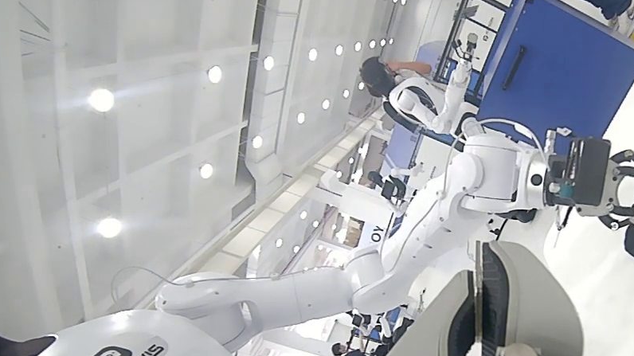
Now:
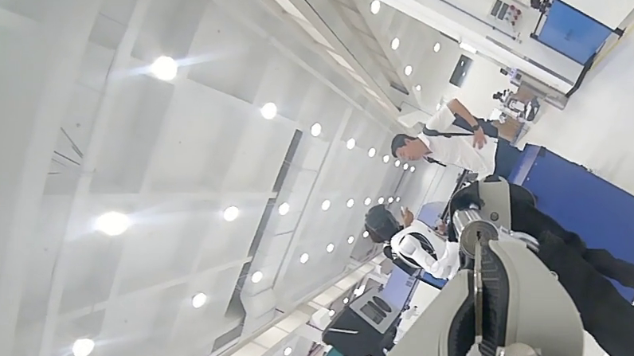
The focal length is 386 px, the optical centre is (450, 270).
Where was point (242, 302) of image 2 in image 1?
[249, 169]
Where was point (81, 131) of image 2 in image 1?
[44, 3]
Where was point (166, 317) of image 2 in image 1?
[178, 189]
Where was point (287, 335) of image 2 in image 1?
[299, 199]
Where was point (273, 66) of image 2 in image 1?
out of view
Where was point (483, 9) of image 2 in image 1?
out of view
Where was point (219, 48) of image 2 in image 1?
out of view
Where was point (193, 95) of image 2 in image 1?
out of view
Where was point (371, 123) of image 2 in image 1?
out of view
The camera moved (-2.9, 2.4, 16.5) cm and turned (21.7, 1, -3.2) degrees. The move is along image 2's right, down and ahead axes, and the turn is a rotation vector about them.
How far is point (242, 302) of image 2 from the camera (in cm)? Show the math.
Match in image 1: (249, 169)
Lens distortion: small
Without the rotation = (249, 169) rotated by (-21.7, -1, 3.2) degrees = (248, 306)
Parallax in x = 248 - 242 = 6 px, too small to triangulate
Depth: about 536.4 cm
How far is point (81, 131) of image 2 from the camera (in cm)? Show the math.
Match in image 1: (44, 3)
Lens distortion: too large to triangulate
Depth: about 265.2 cm
